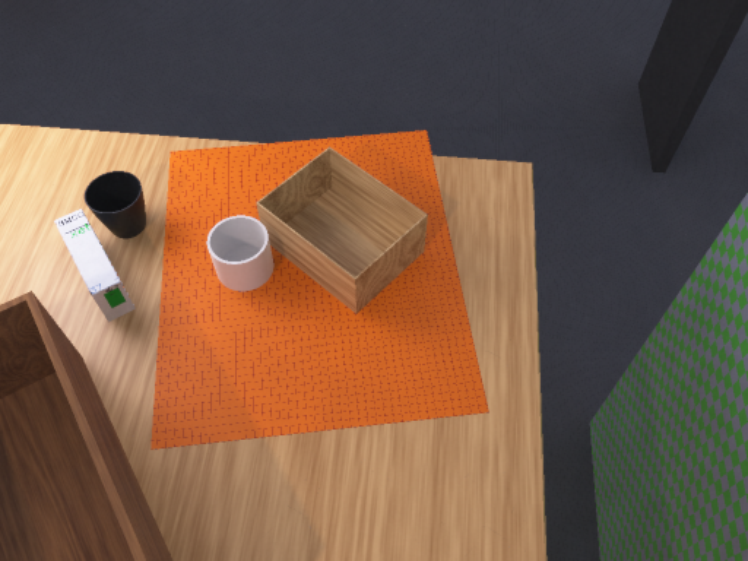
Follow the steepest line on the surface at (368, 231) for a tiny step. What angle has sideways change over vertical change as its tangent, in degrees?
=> 90 degrees
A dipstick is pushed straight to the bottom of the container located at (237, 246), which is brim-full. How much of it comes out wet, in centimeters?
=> 5 centimetres
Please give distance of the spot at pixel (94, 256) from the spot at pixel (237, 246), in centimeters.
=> 16 centimetres
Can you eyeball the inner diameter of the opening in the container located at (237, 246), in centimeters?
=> 6 centimetres
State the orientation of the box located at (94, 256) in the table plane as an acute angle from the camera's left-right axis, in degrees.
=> 57 degrees
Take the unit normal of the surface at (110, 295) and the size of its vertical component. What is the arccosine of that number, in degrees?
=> 89 degrees
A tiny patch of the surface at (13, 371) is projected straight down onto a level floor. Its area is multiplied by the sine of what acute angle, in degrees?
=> 0 degrees
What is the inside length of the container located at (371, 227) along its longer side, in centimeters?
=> 15 centimetres
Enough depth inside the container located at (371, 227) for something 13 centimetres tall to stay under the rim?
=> no
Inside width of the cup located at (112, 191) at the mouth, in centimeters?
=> 6 centimetres
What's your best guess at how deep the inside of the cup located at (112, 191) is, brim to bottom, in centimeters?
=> 5 centimetres
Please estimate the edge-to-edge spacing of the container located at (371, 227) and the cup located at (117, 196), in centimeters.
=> 13 centimetres
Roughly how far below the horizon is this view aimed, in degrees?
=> 56 degrees
